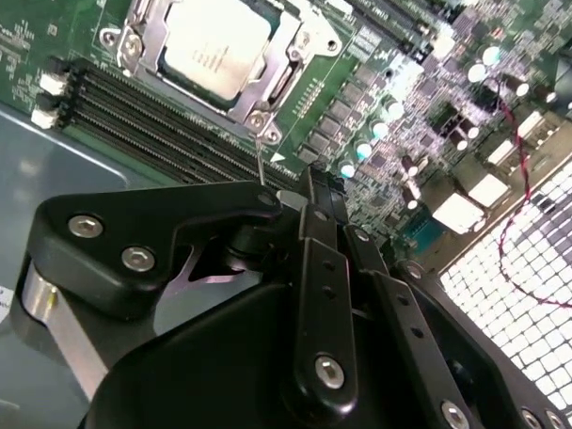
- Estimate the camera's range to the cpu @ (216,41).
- 174 mm.
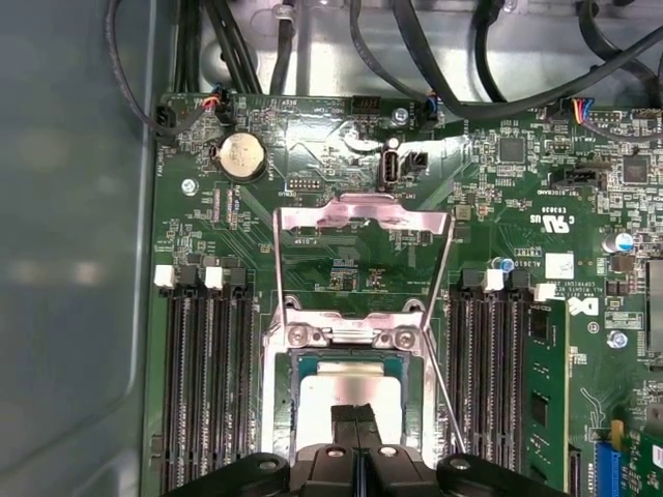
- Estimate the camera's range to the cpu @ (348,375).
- 175 mm.
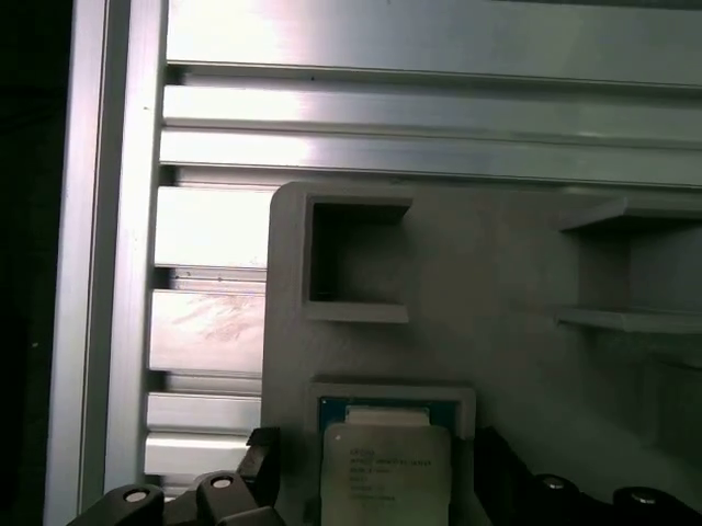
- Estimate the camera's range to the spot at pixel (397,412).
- 146 mm.
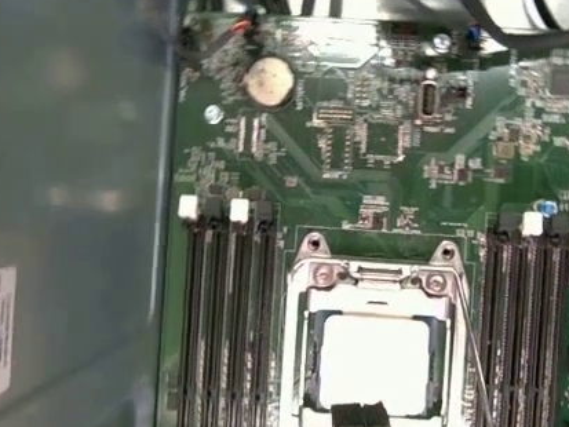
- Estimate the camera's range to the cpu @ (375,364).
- 219 mm.
